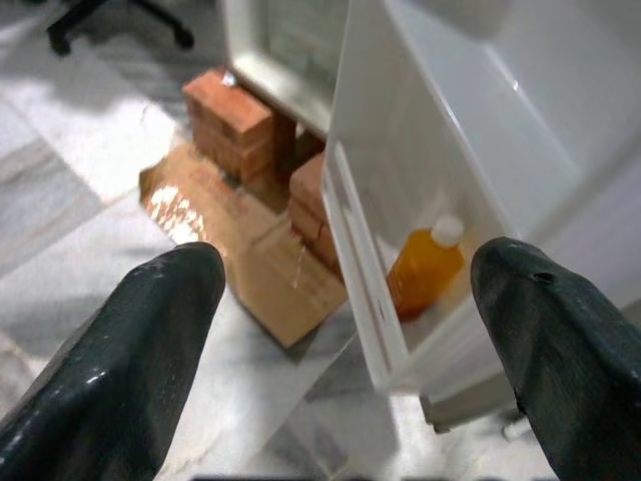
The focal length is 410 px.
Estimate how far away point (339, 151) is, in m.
0.577
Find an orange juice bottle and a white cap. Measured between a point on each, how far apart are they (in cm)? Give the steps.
Orange juice bottle: at (428, 263), depth ≈ 42.8 cm
White cap: at (448, 225), depth ≈ 41.2 cm
Offset across the image ≈ 4.2 cm
Depth offset = 42.8 - 41.2 = 1.6 cm
Straight-line distance = √(offset across the image² + depth offset²) = √(4.2² + 1.6²) = 4.5 cm
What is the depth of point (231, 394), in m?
0.764
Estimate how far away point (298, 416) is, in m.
0.759
